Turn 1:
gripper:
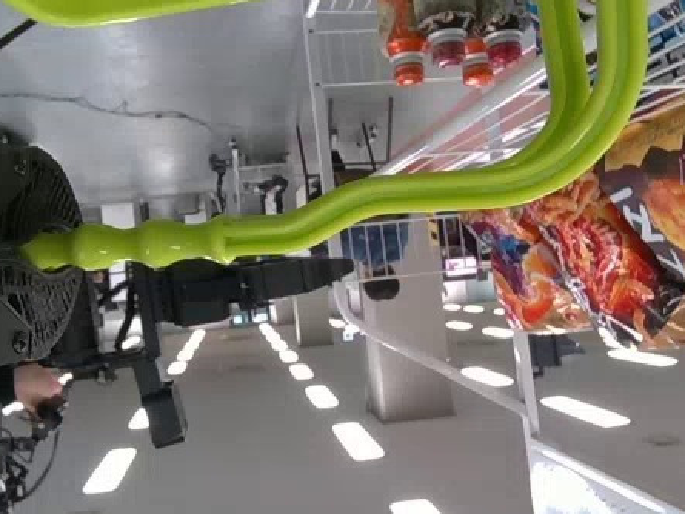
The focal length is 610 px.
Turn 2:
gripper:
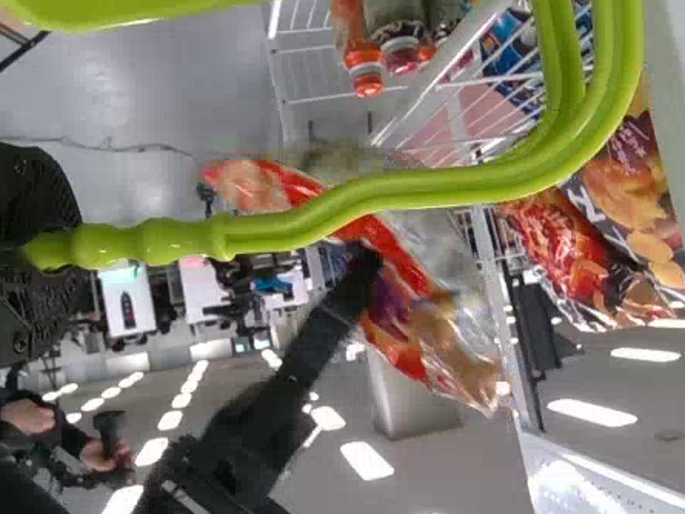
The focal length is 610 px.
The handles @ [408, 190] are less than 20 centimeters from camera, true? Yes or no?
Yes.
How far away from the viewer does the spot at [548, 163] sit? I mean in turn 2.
15.0 centimeters.
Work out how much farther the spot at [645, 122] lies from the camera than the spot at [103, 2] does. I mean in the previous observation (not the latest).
29.6 centimeters.
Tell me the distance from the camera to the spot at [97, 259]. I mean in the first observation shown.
16.3 centimeters.
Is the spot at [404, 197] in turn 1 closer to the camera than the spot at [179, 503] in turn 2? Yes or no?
Yes.
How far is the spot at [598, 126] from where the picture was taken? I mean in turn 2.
14.6 centimeters.
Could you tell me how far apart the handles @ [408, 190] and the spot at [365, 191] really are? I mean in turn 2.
1.1 centimeters.
